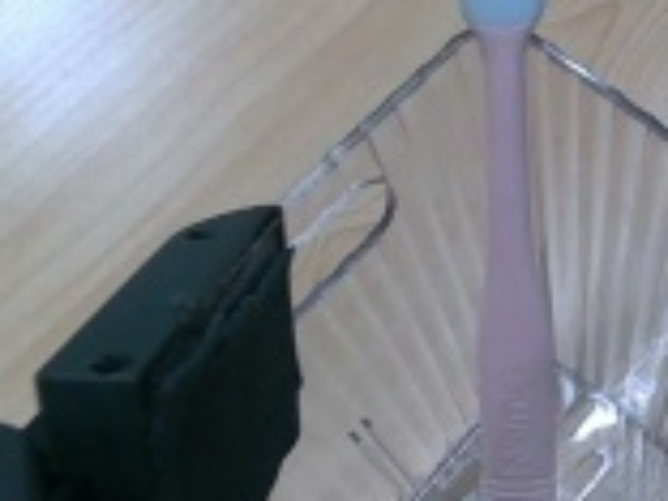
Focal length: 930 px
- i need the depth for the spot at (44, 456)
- 8.0 cm
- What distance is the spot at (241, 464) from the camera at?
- 9.3 cm
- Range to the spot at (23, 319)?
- 27.9 cm
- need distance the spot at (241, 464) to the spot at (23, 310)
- 20.1 cm
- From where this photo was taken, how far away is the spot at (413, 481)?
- 21.8 cm
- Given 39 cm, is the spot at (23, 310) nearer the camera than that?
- yes
